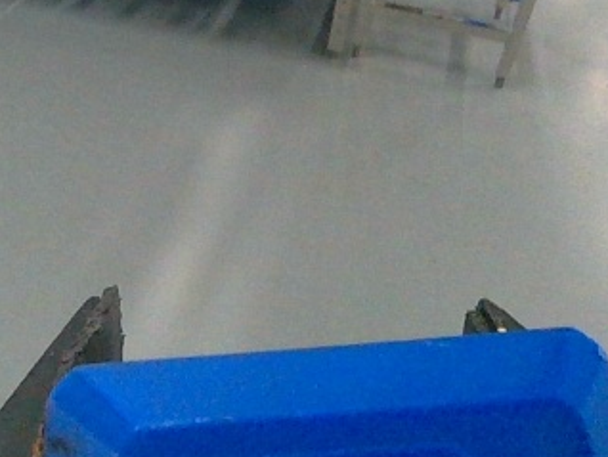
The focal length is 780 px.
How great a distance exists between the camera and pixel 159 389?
6.3 centimetres

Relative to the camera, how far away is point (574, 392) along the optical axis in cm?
6.6

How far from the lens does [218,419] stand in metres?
0.061

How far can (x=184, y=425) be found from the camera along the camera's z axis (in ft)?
0.197

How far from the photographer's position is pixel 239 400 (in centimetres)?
6.2

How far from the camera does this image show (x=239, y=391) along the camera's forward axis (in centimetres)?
6.3

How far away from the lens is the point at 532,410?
6.6 centimetres

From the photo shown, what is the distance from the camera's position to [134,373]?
0.066m

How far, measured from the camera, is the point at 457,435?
65 millimetres
